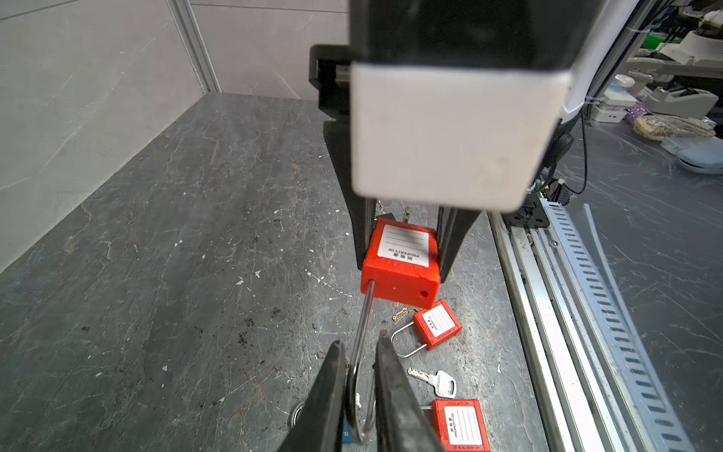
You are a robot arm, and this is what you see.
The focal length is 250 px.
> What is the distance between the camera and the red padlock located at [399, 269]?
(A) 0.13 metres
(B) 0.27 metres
(A) 0.13 metres
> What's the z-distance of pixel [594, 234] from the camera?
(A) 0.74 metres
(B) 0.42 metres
(B) 0.42 metres
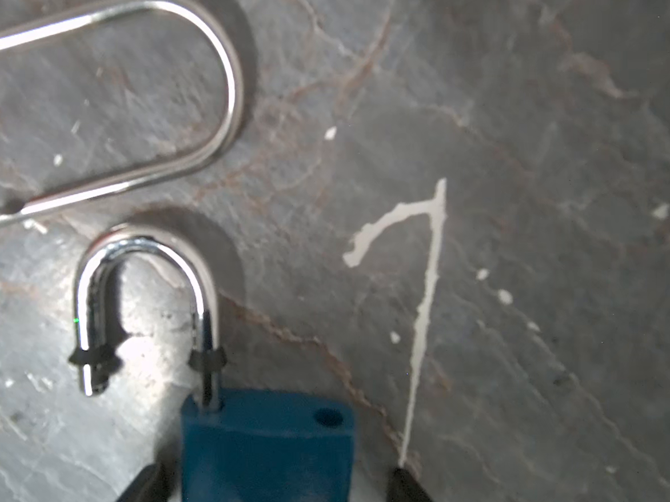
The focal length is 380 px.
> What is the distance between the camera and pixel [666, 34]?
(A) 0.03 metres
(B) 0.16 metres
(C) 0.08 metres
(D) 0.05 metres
(C) 0.08 metres
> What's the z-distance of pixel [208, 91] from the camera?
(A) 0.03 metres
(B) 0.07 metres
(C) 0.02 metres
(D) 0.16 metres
(B) 0.07 metres
